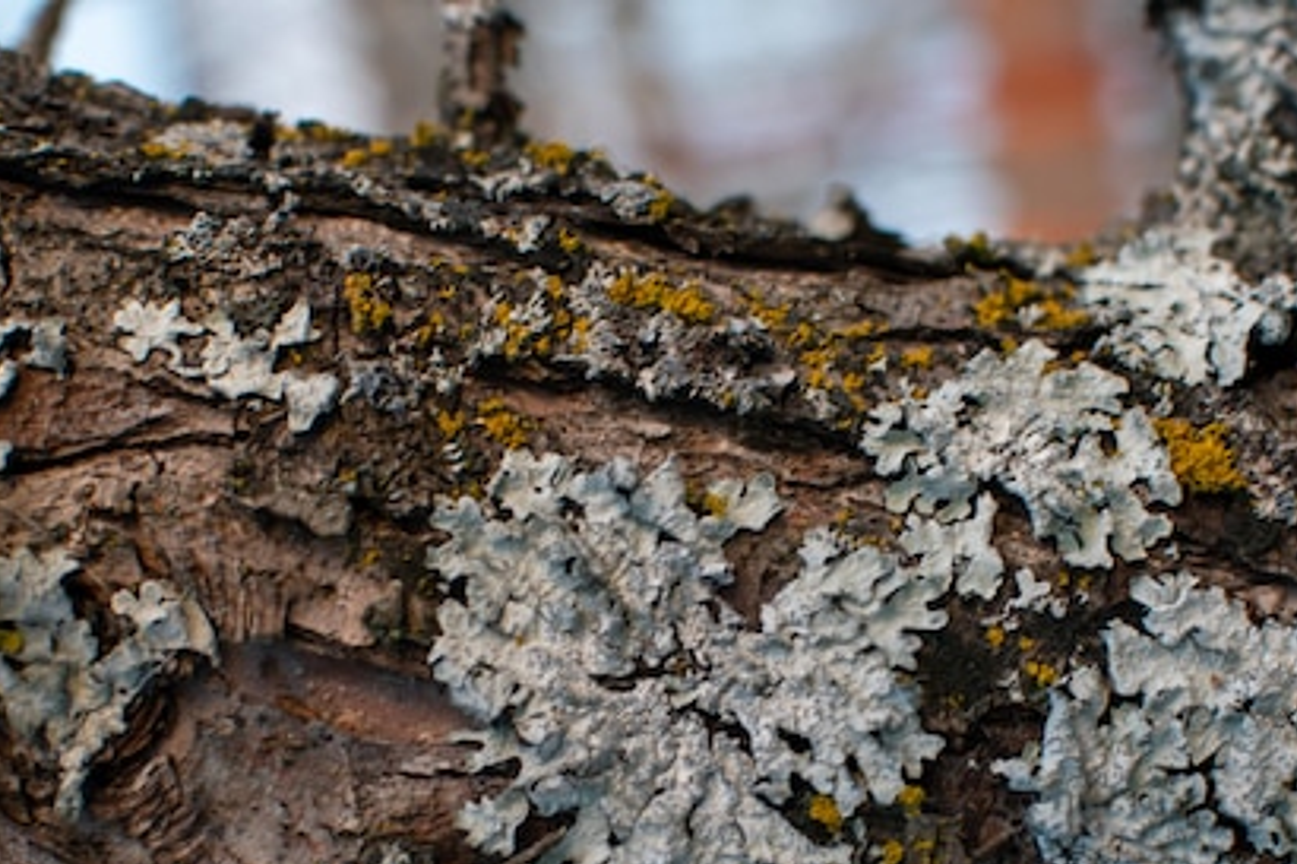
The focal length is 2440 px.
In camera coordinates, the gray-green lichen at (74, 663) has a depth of 0.199 m.
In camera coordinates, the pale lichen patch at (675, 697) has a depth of 0.204 m.
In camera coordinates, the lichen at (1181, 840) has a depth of 0.208 m.
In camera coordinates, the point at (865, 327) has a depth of 0.223 m.
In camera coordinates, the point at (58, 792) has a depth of 0.200 m.
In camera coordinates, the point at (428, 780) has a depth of 0.203 m.
